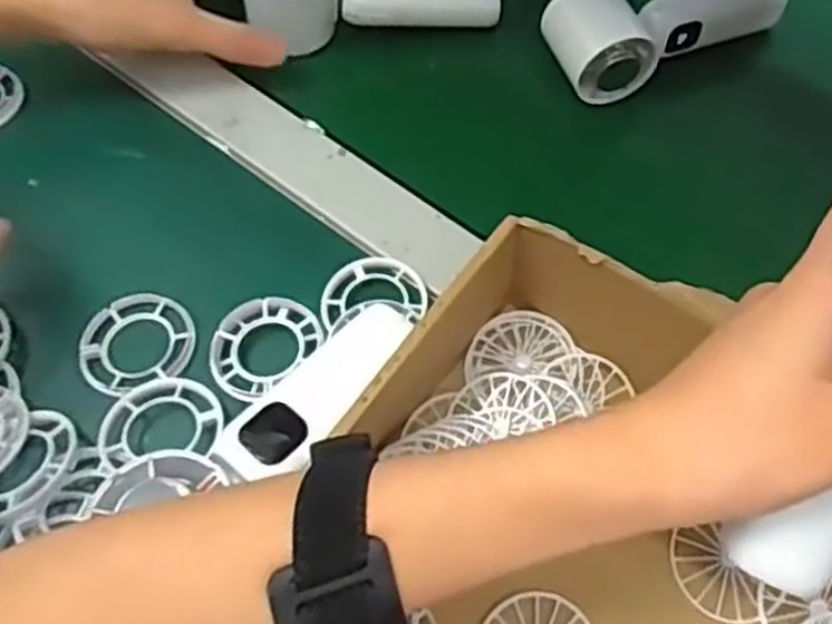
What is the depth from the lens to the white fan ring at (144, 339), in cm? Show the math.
Opposite edges: (78, 345), (196, 345)
Real size across the line of sight ~ 5.7 cm
Size in the image = 196 - 78 = 118 px
Focal length ~ 870 px
Distance = focal length * real size / size in the image = 870 * 5.7 / 118 = 42.0 cm
